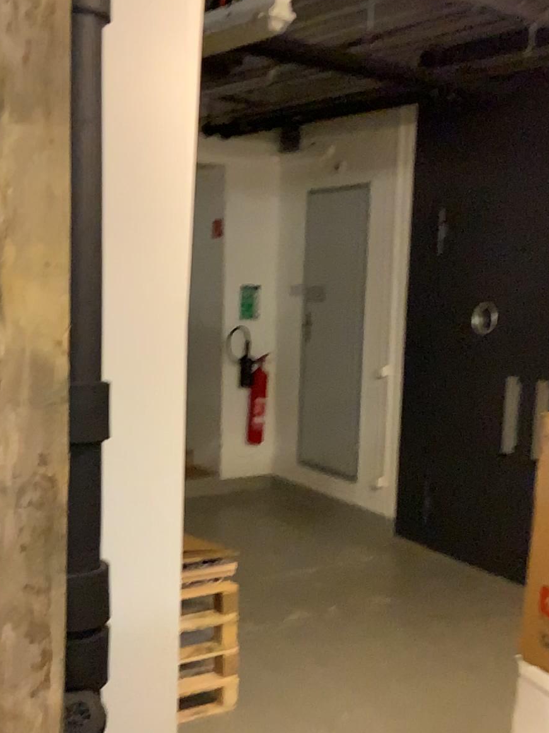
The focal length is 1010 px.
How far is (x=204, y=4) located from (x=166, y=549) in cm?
235

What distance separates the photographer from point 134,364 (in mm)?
2612

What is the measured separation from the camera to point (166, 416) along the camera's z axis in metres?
2.73

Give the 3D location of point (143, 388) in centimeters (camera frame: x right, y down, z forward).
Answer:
(-34, 6, 265)

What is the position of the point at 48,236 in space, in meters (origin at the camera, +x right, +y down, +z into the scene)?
(-0.45, -0.26, 2.02)

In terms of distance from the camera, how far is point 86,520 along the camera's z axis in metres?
2.56

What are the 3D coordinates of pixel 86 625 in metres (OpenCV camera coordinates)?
(-0.47, 0.65, 2.50)

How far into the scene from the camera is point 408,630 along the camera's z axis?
15.6 ft

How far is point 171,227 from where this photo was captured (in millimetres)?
2716

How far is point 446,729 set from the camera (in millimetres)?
3786

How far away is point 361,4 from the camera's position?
14.8ft

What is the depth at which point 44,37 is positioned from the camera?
2.03 m

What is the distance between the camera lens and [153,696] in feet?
9.30
